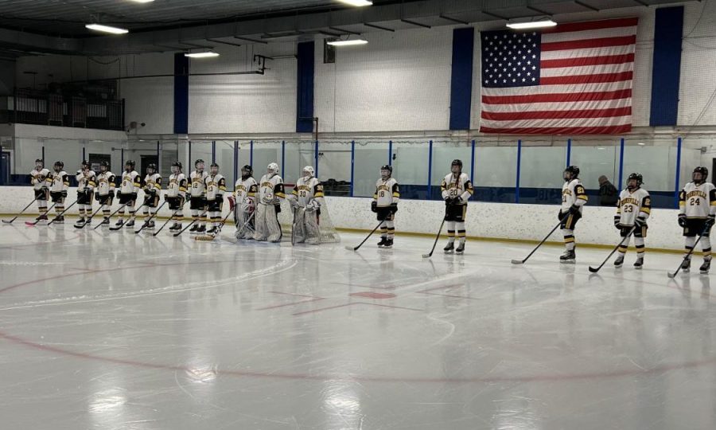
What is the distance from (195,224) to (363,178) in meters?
4.00

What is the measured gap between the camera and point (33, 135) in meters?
22.2

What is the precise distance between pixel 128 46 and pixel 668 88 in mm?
14528

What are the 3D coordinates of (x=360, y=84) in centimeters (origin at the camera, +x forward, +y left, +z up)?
(1991, -7, 352)

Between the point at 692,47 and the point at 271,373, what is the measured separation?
14069 millimetres

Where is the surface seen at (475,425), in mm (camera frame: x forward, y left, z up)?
(3416, -541, -971)

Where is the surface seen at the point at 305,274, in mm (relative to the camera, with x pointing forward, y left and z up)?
(8945, 639, -716)

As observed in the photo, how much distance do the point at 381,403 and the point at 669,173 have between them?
11.4 metres

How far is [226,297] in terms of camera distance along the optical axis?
7023 millimetres

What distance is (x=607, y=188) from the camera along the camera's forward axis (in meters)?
14.0

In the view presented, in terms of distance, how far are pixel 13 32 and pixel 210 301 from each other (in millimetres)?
17417

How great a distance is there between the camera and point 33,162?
21203 millimetres

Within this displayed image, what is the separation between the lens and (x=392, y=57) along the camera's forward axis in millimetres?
19391

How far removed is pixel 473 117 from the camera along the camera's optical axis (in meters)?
18.2

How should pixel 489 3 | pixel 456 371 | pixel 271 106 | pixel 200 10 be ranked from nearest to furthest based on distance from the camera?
pixel 456 371, pixel 489 3, pixel 200 10, pixel 271 106

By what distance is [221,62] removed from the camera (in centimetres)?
2231

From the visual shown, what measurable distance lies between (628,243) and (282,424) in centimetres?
821

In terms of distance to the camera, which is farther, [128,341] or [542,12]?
[542,12]

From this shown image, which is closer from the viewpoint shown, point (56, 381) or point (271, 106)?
point (56, 381)

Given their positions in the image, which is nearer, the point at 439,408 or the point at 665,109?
the point at 439,408

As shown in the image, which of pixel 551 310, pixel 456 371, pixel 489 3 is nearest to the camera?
pixel 456 371

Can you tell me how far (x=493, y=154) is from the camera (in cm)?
1598

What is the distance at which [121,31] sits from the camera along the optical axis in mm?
17000
